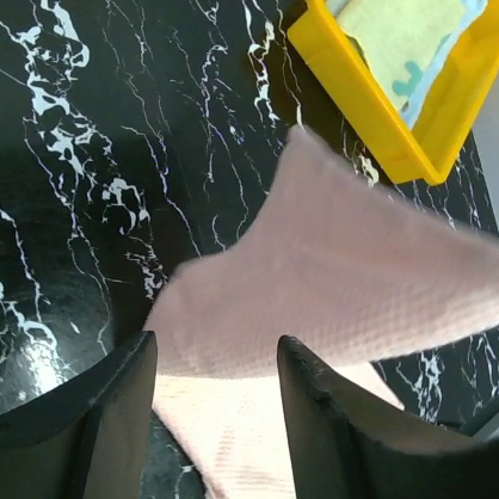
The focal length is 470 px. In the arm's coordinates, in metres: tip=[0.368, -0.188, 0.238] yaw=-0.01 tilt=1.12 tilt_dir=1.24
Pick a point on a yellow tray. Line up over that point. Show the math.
Yellow tray: pixel (383, 130)
Going straight down, the gripper lands at: (50, 355)
Gap right in the image ≈ 0.323 m
Gap up in the image ≈ 0.247 m
Image right, in the arm's axes = (cos(yaw), sin(yaw)) = (cos(-0.01), sin(-0.01)) = (1.000, -0.010)
Image up, in the arm's axes = (-sin(yaw), cos(yaw)) = (0.010, 1.000)
Move = gap right × image right + gap up × image up = 0.323 × (1.000, -0.010) + 0.247 × (0.010, 1.000) = (0.325, 0.244) m
New position = tip + move = (0.368, -0.188) + (0.325, 0.244) = (0.693, 0.056) m
Length of the move = √(0.325² + 0.244²) = 0.406 m
Lined up before the move (within 0.02 m)? 0.406 ≥ 0.02, so no
